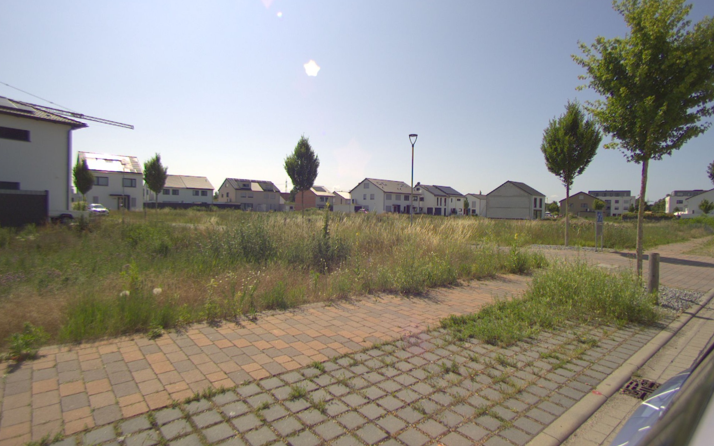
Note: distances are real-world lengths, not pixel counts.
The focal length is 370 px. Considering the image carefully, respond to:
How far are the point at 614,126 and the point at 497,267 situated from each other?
3.77 m

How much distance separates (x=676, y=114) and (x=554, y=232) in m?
12.1

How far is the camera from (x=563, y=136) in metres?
15.7

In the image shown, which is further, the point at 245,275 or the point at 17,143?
the point at 17,143

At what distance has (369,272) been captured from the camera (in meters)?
7.69

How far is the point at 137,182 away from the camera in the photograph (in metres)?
57.8

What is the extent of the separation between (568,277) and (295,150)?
19646mm

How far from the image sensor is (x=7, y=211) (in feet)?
60.9

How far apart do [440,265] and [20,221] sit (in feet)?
73.0

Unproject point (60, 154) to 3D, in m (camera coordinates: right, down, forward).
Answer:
(-18.55, -4.13, 23.21)

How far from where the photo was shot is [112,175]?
55.6 m

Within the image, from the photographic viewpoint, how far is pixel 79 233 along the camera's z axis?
753 inches

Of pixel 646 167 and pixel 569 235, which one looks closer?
pixel 646 167

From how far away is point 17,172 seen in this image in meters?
21.5

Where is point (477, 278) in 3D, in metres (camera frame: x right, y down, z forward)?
(2.55, 1.13, 7.96)

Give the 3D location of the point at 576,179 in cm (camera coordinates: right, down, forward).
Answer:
(933, -179, 1596)

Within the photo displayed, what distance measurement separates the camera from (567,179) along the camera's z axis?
1626cm

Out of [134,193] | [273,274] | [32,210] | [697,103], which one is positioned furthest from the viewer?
[134,193]

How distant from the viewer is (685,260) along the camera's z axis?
1253cm

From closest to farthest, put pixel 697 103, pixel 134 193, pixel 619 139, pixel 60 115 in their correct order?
pixel 697 103 → pixel 619 139 → pixel 60 115 → pixel 134 193

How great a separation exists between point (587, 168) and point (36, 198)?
26856 mm

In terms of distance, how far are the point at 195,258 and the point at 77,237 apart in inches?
599

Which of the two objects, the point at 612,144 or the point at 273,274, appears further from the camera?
the point at 612,144
